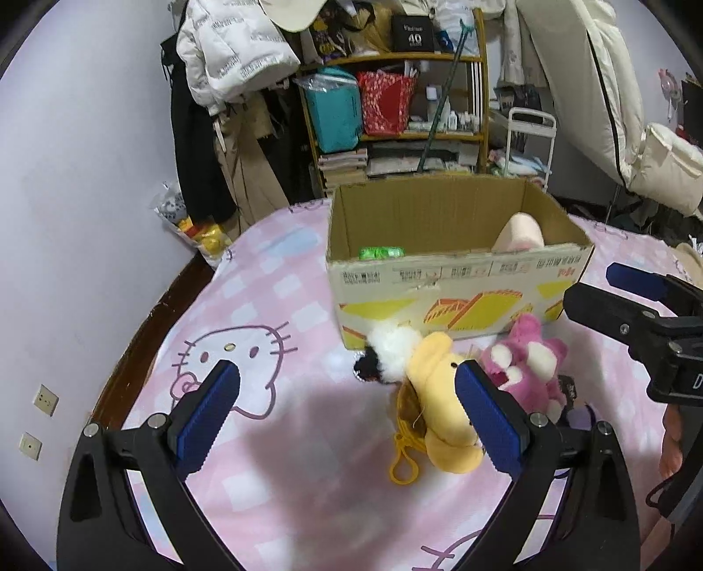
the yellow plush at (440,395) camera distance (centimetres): 17.6
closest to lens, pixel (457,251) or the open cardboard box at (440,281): open cardboard box at (440,281)
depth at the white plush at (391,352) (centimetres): 20.9
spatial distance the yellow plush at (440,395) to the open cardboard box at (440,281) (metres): 0.084
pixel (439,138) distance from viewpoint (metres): 0.927
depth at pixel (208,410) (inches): 3.1
